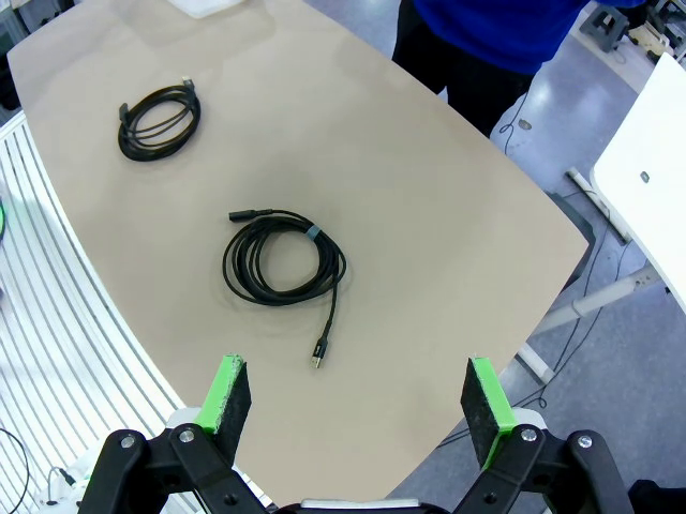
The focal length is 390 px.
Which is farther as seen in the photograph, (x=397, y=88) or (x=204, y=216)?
(x=397, y=88)

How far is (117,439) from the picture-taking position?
0.271 feet

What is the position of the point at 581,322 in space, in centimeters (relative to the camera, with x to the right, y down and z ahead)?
(105.6, 26.0, 148.6)

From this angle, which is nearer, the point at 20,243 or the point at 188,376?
the point at 188,376

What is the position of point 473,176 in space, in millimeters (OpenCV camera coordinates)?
(201, -137, 568)

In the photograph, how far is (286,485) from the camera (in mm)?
389

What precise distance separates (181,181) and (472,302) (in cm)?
43.2

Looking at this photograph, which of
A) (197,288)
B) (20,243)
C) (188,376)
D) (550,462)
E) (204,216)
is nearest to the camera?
(550,462)

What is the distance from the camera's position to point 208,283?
461mm

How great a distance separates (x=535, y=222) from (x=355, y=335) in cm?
33.7

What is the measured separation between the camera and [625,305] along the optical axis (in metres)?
1.543

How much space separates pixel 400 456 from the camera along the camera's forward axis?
415mm

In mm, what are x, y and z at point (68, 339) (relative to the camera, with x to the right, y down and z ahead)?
(-471, 129, 537)

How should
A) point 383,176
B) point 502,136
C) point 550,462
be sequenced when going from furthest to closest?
point 502,136 > point 383,176 > point 550,462

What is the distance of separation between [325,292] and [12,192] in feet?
2.447

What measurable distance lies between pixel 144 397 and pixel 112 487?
54.6 cm

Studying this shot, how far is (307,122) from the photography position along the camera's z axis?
22.22 inches

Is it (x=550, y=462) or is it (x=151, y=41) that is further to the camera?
(x=151, y=41)

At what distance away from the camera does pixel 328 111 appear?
57.7 centimetres

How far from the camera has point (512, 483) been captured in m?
0.071

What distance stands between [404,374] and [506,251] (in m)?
0.235

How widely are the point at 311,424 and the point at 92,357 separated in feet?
1.298

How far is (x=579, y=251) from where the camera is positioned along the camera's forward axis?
55.1 centimetres
